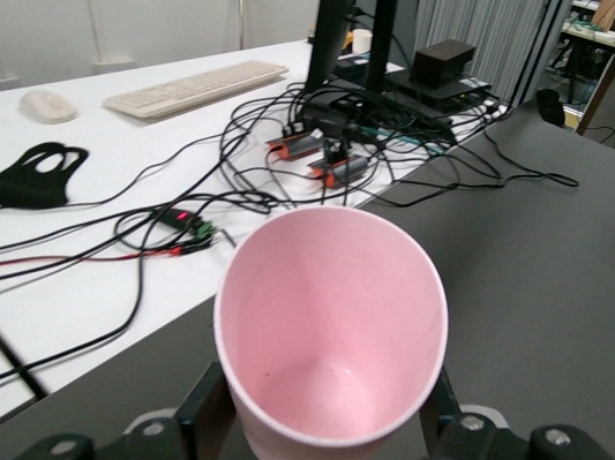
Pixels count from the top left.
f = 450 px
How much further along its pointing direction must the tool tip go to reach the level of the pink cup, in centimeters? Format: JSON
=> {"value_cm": 1.6}
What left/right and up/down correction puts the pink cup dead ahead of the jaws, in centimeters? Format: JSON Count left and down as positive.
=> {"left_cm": 0.0, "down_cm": -2.9}
